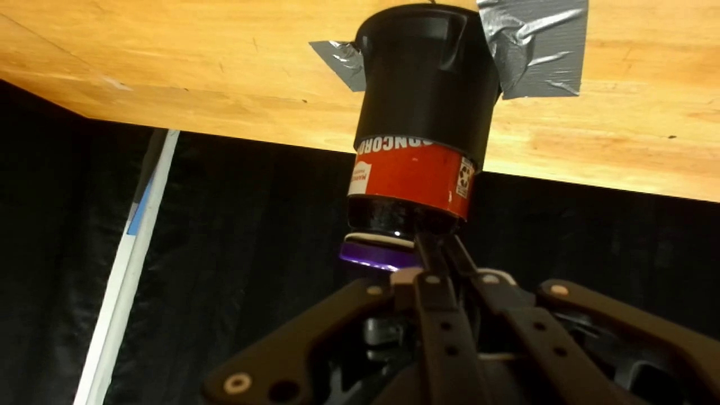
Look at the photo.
Would you say the black holder @ (x=427, y=85) sits under 4 inches away from the camera?
Answer: No.
From where this photo was taken, how far away is pixel (x=185, y=210) in inches? Digits only.
Answer: 34.5
Report the depth value at pixel (x=221, y=39). [inches] Digits only.
Answer: 12.0
What's the z-distance of pixel (x=248, y=273) from the camera in inches? Digits only.
Answer: 31.8
How far is pixel (x=433, y=368) from me, looking through this camera in inches? Digits only.
Answer: 3.2
How much more remote from the camera is pixel (x=375, y=214) than pixel (x=356, y=305) in inches? Digits only.
Answer: 4.4
Need depth of pixel (x=370, y=361) from the camera. [inches] Digits only.
Answer: 4.8
